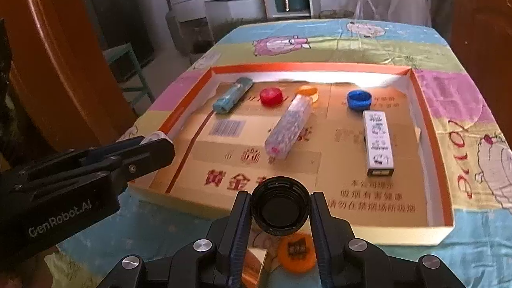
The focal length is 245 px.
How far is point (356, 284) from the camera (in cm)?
6.0
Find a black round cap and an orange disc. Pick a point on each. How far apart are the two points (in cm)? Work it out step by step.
Black round cap: at (280, 211), depth ≈ 11.6 cm
Orange disc: at (296, 251), depth ≈ 16.4 cm
Difference across the image ≈ 4.9 cm
Depth difference = 16.4 − 11.6 = 4.8 cm
Distance = √(difference across the image² + depth difference²) = √(4.9² + 4.8²) = 6.9 cm
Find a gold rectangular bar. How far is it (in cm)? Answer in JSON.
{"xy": [249, 285], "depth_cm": 14.5}
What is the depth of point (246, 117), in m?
0.30
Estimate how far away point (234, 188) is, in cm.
22.7
